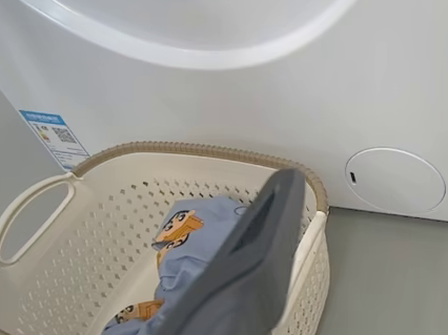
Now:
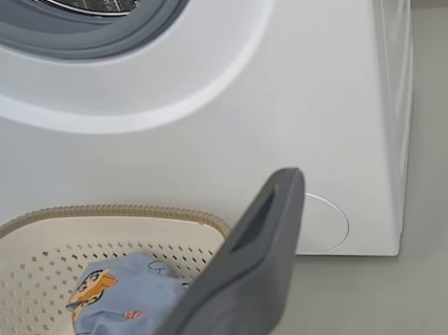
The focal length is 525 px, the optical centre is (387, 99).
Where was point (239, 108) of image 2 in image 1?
[341, 52]
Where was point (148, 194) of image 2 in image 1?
[238, 135]
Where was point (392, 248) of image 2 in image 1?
out of view
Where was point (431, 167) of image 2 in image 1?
out of view
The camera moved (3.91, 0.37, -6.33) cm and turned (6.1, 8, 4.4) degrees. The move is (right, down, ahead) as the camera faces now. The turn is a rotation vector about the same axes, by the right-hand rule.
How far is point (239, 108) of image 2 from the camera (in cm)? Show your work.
In image 1: (341, 52)
Lens distortion: small
Without the rotation = (341, 52) rotated by (-6.1, -8, -4.4) degrees = (265, 114)
Parallax in x = 265 - 239 = 26 px
Pixels from centre = 265 - 387 = -122 px
Depth = (focal length * move right - pixels from centre * move ahead) / parallax = (525 * 3.91 - (-122) * (-6.33)) / 26 = (2052.75 - 772.26) / 26 = 1280.49 / 26 = 49.2 cm
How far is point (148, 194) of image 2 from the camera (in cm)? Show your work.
In image 1: (238, 135)
Lens distortion: small
Without the rotation = (238, 135) rotated by (-6.1, -8, -4.4) degrees = (158, 210)
Parallax in y = 210 - 194 = 16 px
Pixels from centre = 210 - 99 = 111 px
Depth = (focal length * move down - pixels from centre * move ahead) / parallax = (525 * 0.37 - 111 * (-6.33)) / 16 = (194.25 - (-702.63)) / 16 = 896.88 / 16 = 56.1 cm
